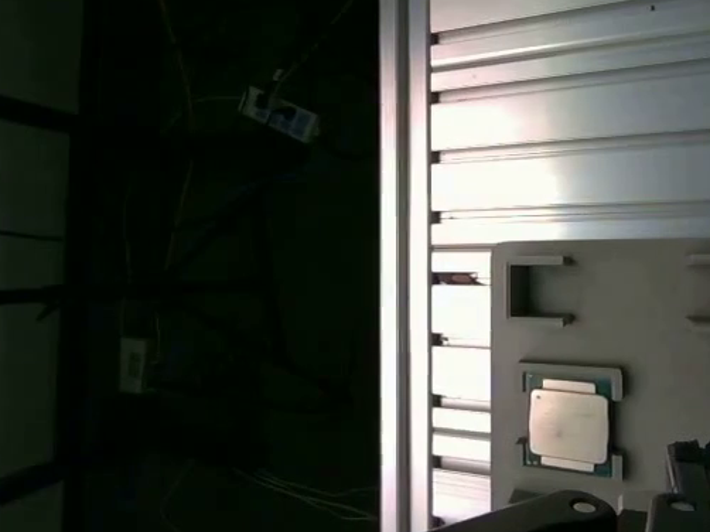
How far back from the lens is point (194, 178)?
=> 4.8 ft
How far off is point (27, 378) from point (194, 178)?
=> 2.2 ft
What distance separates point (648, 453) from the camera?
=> 1.0 ft
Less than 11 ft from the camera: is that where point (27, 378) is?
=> yes
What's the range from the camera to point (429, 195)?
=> 1.2 ft
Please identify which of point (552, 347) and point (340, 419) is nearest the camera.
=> point (552, 347)
